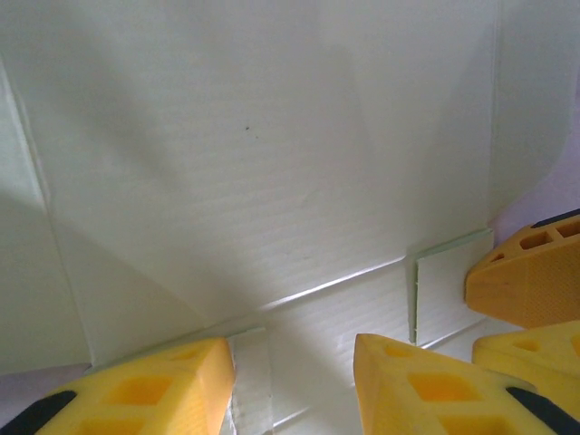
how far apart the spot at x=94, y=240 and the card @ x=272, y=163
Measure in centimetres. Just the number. 4.5
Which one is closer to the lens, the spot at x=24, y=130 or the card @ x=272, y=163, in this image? spot at x=24, y=130
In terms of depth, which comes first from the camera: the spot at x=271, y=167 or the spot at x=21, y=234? spot at x=21, y=234
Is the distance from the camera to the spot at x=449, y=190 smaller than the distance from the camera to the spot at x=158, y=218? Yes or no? No.
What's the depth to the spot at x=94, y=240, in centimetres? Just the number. 7.6
